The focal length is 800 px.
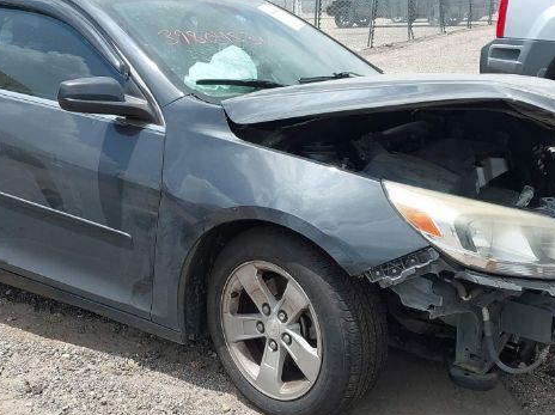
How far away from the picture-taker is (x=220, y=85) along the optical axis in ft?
11.0

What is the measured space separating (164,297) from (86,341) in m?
0.75

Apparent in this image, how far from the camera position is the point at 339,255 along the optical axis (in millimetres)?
2727

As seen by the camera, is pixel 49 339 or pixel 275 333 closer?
pixel 275 333

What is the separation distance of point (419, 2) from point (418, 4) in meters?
0.09

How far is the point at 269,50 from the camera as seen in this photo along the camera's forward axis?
12.6ft

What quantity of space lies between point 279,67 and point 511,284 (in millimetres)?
1587

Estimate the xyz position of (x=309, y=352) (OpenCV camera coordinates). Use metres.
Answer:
(0.11, 0.52, 2.91)

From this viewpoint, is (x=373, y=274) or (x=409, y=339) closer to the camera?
(x=373, y=274)

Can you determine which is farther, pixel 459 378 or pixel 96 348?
pixel 96 348

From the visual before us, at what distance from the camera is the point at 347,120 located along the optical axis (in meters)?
3.23

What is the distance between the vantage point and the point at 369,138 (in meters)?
3.38

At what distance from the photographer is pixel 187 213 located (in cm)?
302

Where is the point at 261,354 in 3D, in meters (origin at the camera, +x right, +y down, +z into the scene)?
(-0.07, 0.58, 3.18)

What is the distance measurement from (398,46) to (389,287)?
1744cm

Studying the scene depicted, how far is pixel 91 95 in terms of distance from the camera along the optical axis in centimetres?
304

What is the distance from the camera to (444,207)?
2735mm

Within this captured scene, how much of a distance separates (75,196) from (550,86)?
193cm

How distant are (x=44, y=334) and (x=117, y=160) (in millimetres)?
1091

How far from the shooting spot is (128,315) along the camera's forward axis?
328 cm

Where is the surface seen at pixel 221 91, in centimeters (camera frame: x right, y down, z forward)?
(-23, -49, 331)
